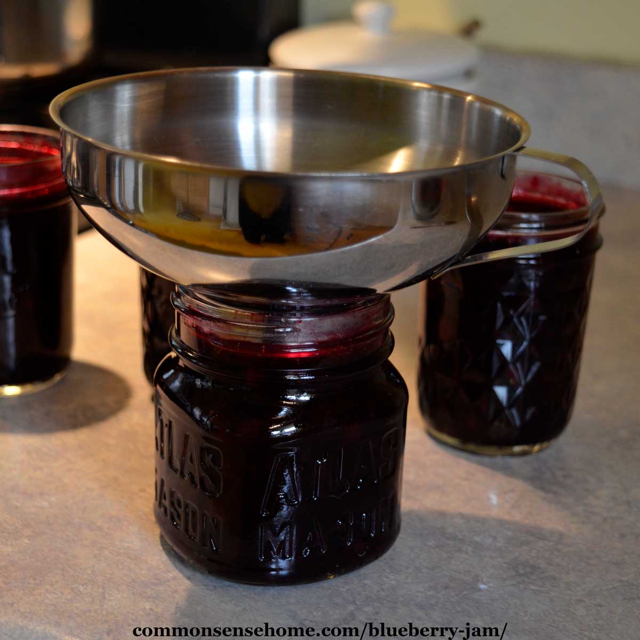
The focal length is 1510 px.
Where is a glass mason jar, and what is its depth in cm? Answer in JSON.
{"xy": [280, 434], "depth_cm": 44.7}
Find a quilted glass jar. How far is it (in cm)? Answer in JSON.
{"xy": [510, 327], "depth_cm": 52.7}
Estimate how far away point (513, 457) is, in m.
0.552
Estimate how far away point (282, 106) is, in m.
0.507
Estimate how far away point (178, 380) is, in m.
0.466
